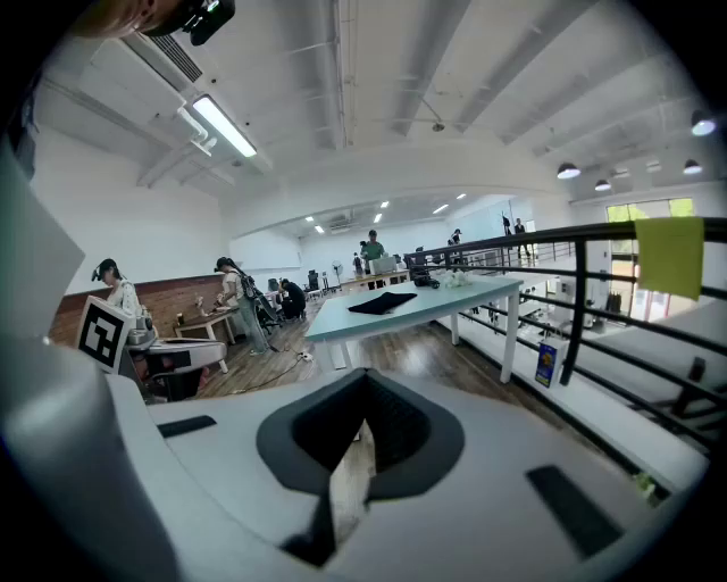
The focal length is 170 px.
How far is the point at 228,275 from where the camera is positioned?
2199 mm

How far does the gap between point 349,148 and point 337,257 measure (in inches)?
132.80

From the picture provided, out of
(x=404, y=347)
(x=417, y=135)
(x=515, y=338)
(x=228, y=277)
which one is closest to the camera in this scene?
(x=515, y=338)

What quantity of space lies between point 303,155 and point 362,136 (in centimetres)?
122.5

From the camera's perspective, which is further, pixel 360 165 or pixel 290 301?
pixel 290 301

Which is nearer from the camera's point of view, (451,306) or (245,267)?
(451,306)

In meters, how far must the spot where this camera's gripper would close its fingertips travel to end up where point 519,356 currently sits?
1.596

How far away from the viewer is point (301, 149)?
2.643 meters

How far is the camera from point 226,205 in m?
2.868

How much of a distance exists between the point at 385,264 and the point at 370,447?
2.466 m

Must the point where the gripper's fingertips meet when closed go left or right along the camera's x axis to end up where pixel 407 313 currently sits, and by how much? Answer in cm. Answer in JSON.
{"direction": "right", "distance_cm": 18.9}

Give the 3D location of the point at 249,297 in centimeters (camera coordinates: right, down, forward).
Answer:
(-175.2, 13.9, 231.5)

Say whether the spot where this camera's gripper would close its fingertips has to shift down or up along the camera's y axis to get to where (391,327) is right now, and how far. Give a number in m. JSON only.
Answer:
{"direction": "down", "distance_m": 0.119}

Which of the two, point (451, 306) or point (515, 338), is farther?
point (515, 338)

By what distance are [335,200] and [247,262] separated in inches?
105.44

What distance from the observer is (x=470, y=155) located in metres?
2.996

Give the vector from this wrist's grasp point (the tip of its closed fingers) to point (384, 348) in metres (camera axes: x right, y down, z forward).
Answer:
(0.230, 0.639, 1.793)

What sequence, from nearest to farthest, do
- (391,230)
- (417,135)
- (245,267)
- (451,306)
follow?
(451,306)
(417,135)
(245,267)
(391,230)

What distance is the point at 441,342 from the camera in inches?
68.08

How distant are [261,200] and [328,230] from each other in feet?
8.596

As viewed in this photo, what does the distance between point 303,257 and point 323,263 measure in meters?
0.694

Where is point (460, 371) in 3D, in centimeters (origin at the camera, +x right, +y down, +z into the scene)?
(78.6, 68.4, 122.7)

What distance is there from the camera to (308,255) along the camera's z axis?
220.33 inches

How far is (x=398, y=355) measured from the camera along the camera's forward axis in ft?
5.578

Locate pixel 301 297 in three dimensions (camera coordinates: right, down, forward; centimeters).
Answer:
(-141.8, 20.6, 370.3)

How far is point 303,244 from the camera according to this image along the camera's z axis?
5.539 meters

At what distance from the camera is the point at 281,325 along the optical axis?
3661mm
